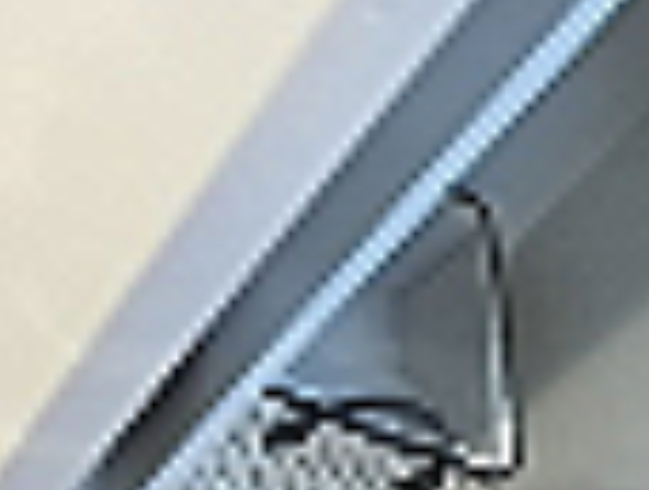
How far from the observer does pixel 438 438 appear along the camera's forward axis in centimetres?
88.1

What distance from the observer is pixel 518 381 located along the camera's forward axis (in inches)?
40.53

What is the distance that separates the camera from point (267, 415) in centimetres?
84.8

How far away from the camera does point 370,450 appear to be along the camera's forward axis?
877mm

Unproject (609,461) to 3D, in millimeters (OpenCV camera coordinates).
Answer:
(256, 195, 890)

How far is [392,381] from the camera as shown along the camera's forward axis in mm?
1034

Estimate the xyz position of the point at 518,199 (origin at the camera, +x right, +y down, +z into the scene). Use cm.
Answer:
(21.2, -5.1, 112.3)

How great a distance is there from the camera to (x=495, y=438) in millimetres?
939

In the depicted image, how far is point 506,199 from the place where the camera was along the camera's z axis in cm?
112.7

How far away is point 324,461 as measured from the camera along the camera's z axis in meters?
0.888

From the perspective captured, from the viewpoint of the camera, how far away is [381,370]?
1043 millimetres

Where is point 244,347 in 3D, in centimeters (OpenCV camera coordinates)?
(-5.2, 7.0, 71.5)
